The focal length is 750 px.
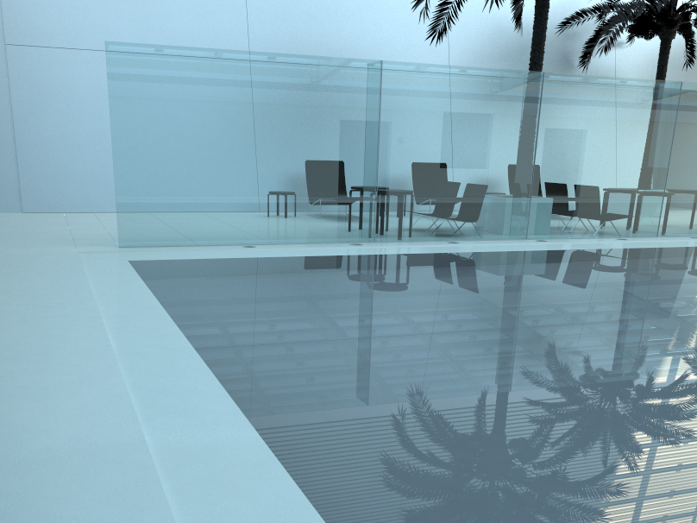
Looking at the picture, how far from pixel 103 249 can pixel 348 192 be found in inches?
149

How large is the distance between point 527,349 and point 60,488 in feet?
12.6

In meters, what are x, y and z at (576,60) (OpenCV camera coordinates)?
(5.94, -5.10, 21.10)

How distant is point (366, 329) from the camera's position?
638 cm

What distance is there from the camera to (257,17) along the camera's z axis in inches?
709

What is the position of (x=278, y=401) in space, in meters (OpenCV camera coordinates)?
(-0.42, 0.83, 4.41)

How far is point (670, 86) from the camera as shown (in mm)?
13898

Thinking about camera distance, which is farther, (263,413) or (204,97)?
(204,97)

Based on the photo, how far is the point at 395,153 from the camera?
12183 mm

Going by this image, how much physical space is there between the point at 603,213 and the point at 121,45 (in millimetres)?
8404

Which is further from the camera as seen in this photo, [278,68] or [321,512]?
[278,68]

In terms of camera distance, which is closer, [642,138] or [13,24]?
[642,138]

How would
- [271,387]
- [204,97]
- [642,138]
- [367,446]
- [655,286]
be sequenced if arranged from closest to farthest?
1. [367,446]
2. [271,387]
3. [655,286]
4. [204,97]
5. [642,138]

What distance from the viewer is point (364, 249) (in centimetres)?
1155

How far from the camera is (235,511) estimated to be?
2.94m

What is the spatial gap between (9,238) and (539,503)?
10.3m

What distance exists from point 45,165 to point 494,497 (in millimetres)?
14902

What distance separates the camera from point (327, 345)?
5.79 m

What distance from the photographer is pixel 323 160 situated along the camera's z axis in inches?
463

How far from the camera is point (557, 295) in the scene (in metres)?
8.25

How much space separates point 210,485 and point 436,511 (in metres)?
0.99

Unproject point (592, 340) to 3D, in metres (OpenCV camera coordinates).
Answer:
(2.00, 0.65, 6.21)

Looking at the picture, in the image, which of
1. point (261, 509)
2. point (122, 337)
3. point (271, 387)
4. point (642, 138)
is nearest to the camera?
point (261, 509)
